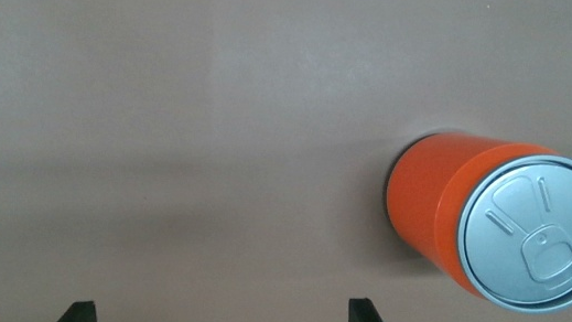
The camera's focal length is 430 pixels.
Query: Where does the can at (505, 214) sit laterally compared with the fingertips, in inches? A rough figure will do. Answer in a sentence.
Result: The lateral shift required before the jaws line up with the can at (505, 214) is 11 inches to the right.
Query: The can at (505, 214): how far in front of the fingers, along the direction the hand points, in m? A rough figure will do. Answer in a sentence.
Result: In the gripper's forward direction, the gap from the tips to the can at (505, 214) measures 0.26 metres.
